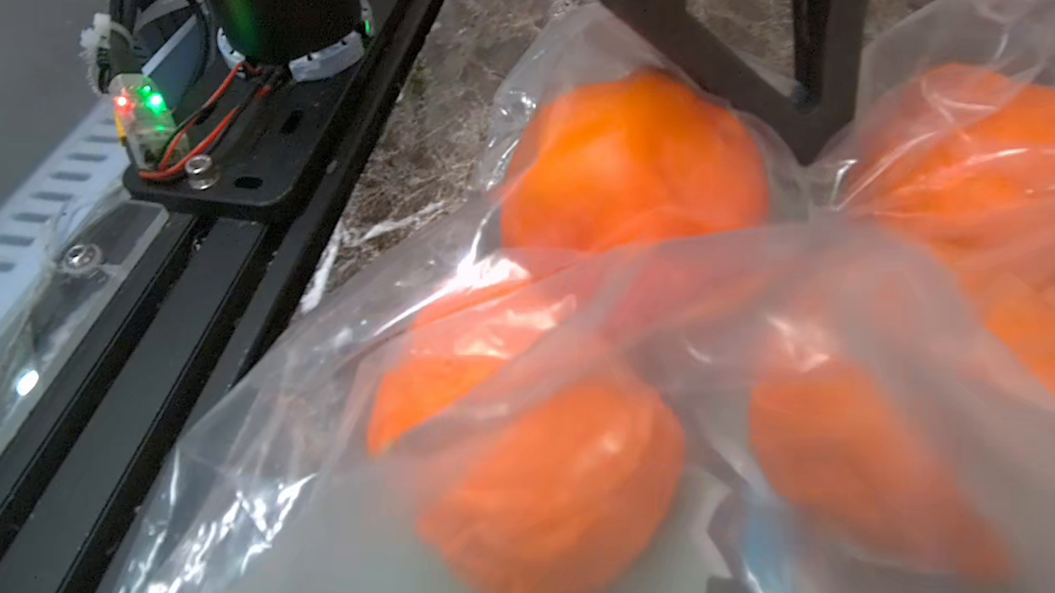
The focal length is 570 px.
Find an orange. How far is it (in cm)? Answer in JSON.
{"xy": [638, 163], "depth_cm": 13.7}
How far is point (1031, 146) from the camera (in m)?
0.150
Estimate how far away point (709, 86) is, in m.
0.146
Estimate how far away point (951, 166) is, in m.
0.153
